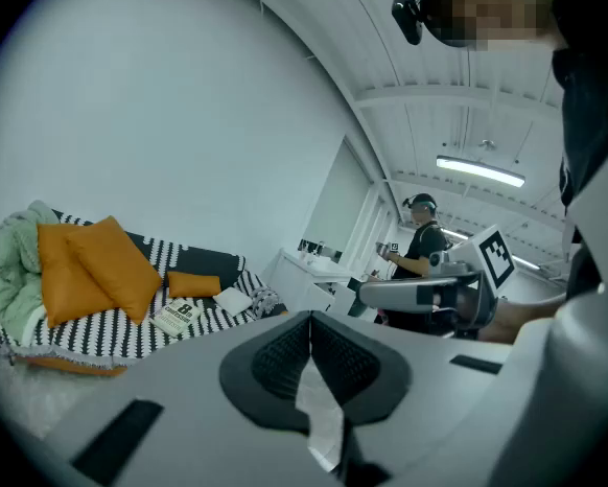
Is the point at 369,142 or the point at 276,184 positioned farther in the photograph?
the point at 369,142

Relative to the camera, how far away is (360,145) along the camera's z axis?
215.1 centimetres

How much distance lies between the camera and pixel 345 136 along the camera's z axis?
2.034 metres

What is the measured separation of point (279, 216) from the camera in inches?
61.07

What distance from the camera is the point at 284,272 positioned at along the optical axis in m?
1.631

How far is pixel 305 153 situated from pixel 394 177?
2.507 meters

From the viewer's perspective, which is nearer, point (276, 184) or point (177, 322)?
point (177, 322)

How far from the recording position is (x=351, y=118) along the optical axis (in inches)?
71.34

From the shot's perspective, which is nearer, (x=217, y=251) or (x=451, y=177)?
(x=217, y=251)

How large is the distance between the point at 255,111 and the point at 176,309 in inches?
58.07

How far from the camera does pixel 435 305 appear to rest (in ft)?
0.413

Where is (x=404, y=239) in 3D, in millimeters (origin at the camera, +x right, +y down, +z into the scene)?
(3388, -94, 4720)

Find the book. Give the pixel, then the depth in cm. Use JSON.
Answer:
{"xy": [179, 317], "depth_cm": 67.3}

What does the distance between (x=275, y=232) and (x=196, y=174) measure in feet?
2.884

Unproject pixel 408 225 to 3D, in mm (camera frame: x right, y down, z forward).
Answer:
(3579, -596, 4711)

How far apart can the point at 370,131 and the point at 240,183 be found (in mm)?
1998

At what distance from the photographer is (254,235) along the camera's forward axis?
1.413 m

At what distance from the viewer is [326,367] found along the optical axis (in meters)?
0.084
